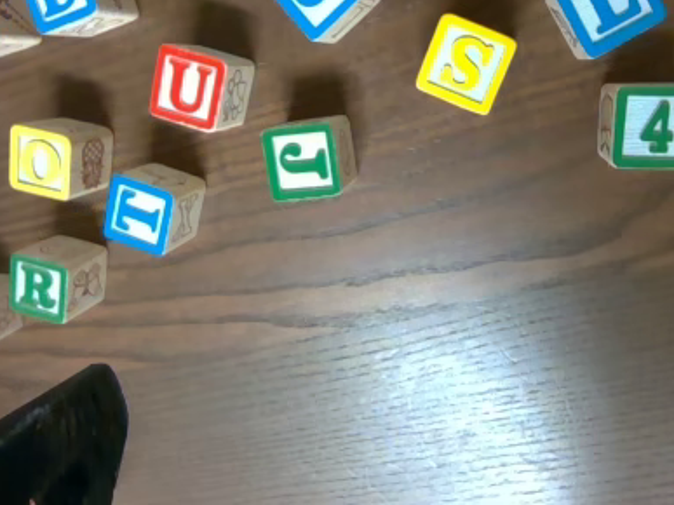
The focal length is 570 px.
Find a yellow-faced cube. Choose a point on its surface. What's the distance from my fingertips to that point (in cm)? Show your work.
Where the fingertips would meet: at (391, 396), depth ≈ 9.5 cm
Yellow-faced cube: at (471, 53), depth ≈ 20.9 cm
Forward = object depth − fingertip depth = 20.9 − 9.5 = 11.4 cm
Right of the fingertips ≈ 2.9 cm
Down from the fingertips ≈ -8.5 cm
Straight-line distance = √(forward² + right² + down²) = √(11.4² + 2.9² + (-8.5)²) = 14.5 cm
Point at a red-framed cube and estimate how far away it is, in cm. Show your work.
Pixel: (202, 77)
Edge pixels: (156, 78), (248, 99)
Apparent span = √((248 − 156)² + (99 − 78)²) = 94 px
Actual span ≈ 3.8 cm
Depth = focal length × actual span ÷ apparent span = 570 × 3.8 ÷ 94 = 23.0 cm
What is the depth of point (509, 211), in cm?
25.0
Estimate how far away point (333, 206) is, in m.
0.262
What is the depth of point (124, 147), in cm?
27.3
